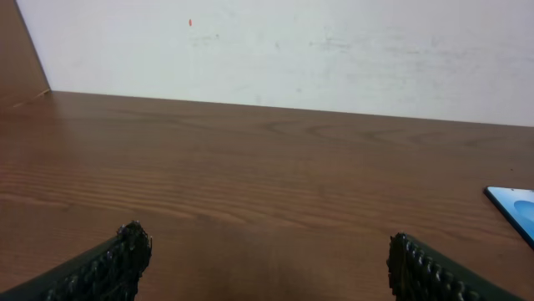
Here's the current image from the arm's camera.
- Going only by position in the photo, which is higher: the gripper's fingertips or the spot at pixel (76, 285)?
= The gripper's fingertips
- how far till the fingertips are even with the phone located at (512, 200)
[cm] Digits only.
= 23.2
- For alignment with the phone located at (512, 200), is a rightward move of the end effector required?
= Yes
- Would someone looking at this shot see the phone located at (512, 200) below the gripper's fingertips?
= No
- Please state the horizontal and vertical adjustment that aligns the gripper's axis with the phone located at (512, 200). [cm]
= 33.5 to the right, 15.1 down
